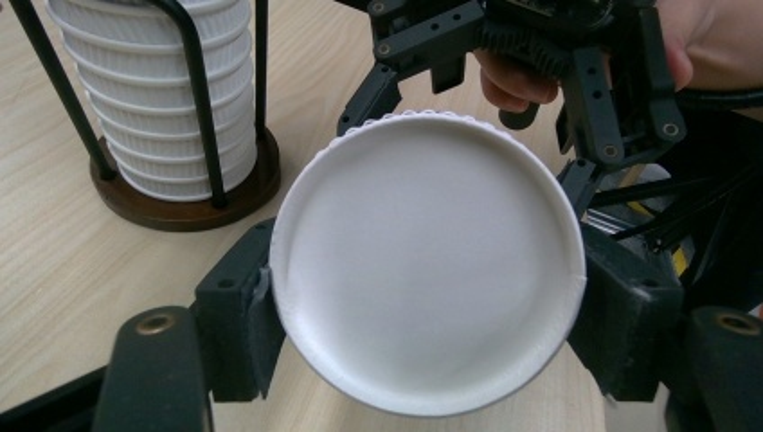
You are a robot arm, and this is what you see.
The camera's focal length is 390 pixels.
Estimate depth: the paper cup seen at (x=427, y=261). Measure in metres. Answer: 0.08 metres.
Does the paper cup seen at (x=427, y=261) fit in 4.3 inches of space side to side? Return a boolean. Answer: True
